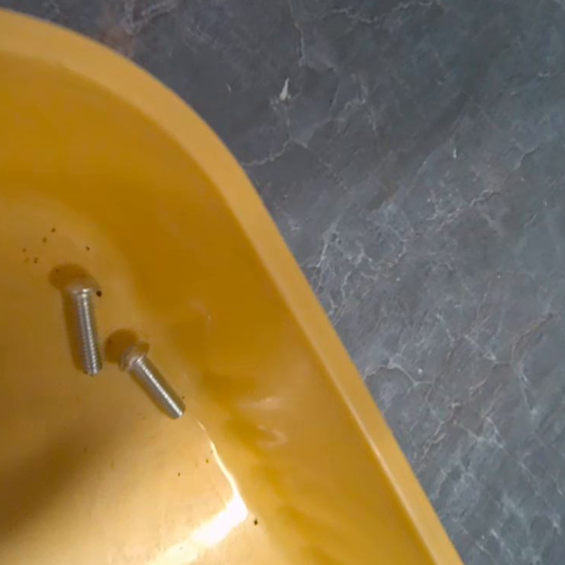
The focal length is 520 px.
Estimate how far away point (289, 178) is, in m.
0.17
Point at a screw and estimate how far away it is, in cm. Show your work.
Location: (136, 364)
Opposite edges: (128, 347), (172, 418)
Size in pixels = sqrt((172 - 128)^2 + (418 - 347)^2) = 84 px
Real size ≈ 2.3 cm
Depth = focal length * real size / size in pixels = 520 * 2.3 / 84 = 14.2 cm
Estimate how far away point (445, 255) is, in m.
0.20
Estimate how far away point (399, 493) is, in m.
0.11
